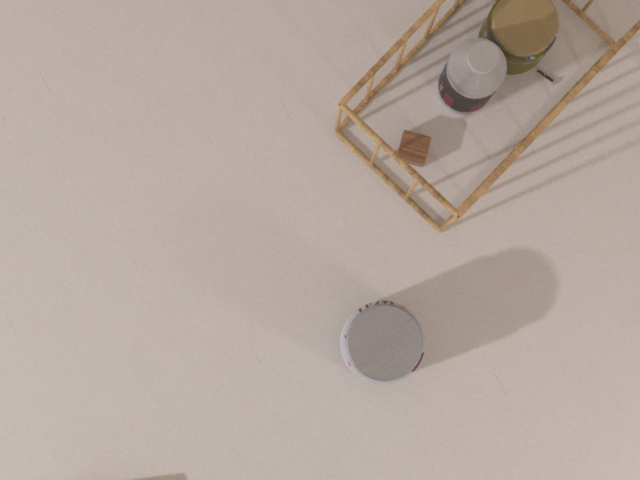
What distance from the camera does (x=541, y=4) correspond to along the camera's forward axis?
4.823 feet

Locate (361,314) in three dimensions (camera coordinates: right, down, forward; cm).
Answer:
(4.0, 7.3, 144.4)

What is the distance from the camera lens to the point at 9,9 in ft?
5.143

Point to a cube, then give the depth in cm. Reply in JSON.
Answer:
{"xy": [414, 148], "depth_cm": 153.3}

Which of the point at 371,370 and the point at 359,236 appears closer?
the point at 371,370

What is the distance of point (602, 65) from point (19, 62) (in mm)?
609

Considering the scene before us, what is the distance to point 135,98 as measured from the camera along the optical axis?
5.126 ft

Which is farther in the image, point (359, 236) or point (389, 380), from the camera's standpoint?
point (359, 236)

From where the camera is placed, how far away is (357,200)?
1557mm

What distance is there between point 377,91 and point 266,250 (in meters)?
0.204

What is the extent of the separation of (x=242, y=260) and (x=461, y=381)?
0.858 ft

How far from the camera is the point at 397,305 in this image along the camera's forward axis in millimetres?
1463

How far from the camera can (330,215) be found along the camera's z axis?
61.26 inches

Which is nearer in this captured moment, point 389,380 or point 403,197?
point 389,380

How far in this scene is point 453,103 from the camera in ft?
4.994

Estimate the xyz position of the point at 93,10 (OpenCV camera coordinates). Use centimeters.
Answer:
(-24.0, -24.3, 156.9)

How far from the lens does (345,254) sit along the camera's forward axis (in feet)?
5.095

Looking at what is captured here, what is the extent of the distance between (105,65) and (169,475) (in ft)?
1.429
